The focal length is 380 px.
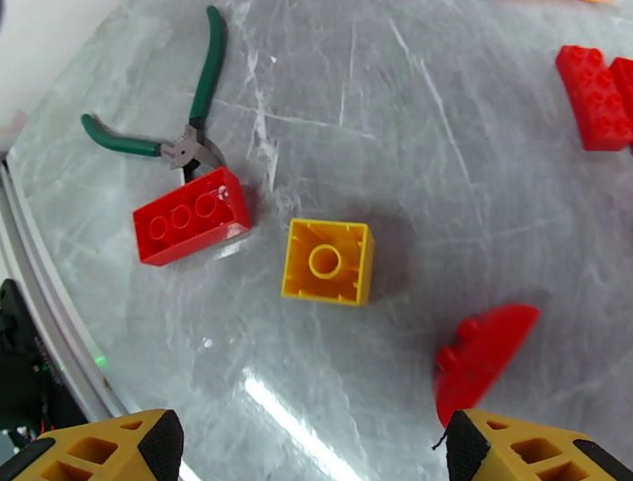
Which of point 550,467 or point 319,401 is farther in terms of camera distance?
point 319,401

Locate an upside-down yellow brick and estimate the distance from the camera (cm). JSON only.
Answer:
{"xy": [328, 262], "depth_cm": 15.3}

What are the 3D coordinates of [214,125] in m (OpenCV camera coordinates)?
(-0.063, -0.072, 0.221)

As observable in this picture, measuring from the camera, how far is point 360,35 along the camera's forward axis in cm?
21.0

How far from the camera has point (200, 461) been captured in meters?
0.186

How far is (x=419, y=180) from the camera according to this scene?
0.187 metres

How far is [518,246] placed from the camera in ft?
0.555

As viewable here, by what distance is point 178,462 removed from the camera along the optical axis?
84 millimetres

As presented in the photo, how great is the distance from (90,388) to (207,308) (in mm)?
121

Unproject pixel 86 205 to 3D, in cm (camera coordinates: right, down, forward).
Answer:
(-16.9, -2.7, 23.7)

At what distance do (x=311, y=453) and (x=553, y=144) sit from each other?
0.214 meters

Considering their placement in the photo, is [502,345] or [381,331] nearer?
[502,345]

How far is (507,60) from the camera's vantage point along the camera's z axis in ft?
0.609

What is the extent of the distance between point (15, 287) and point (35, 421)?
0.388ft

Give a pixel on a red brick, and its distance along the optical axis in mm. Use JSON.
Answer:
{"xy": [192, 216], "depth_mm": 188}

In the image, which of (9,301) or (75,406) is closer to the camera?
(75,406)

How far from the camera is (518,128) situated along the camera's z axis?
0.586ft

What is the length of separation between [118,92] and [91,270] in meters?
0.142

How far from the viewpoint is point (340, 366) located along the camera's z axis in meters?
0.179
